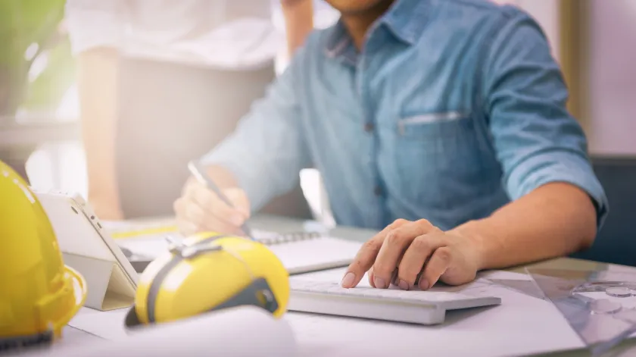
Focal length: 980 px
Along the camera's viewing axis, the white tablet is 108 cm out.
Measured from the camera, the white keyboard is 98 cm away.
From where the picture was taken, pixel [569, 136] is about 148 cm away.
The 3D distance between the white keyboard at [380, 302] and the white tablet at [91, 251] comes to 33 cm.
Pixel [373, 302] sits 98 cm from the camera.
